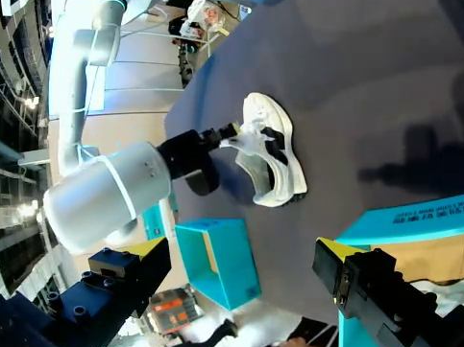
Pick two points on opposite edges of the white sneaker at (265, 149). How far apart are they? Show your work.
Actual size ≈ 14.1 cm
Opposite edges: (240, 165), (292, 134)
Apparent size = sqrt((292 - 240)^2 + (165 - 134)^2) = 61 px
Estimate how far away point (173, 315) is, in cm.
333.6
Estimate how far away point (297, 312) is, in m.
0.497
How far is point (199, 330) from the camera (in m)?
3.879
